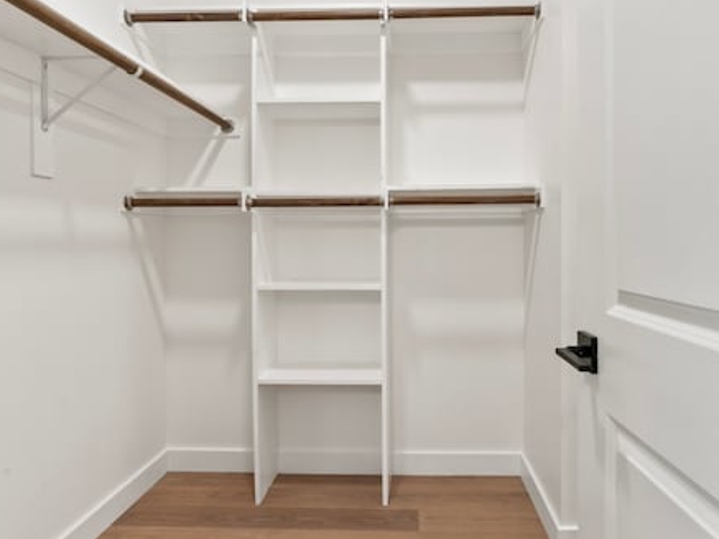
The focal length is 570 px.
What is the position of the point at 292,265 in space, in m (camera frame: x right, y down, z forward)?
(-0.28, -0.02, 2.50)

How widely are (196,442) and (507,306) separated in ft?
4.80

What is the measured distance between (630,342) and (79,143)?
5.73ft

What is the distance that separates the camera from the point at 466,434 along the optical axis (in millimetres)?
2464

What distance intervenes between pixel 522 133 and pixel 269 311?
1.29 m

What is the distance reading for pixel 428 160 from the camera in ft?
7.99

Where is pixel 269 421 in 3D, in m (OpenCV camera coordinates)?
(-0.36, 0.61, 2.38)

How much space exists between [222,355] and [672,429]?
212cm

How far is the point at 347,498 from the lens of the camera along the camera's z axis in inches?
89.1

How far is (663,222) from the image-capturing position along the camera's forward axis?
2.30 feet

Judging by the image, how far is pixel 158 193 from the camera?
7.14ft

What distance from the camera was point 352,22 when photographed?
7.17 feet

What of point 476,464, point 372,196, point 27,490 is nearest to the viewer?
point 27,490

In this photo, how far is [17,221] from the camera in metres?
1.60

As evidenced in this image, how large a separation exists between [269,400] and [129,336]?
58cm

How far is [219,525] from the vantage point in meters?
2.09

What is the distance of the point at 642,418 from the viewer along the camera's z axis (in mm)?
753

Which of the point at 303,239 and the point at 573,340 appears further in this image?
the point at 303,239

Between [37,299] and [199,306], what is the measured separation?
886 mm

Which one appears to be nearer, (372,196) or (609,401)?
(609,401)

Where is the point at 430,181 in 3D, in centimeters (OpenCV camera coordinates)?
(31, -38, 245)

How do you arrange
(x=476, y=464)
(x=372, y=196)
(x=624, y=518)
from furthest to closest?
(x=476, y=464), (x=372, y=196), (x=624, y=518)

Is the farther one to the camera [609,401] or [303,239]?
[303,239]
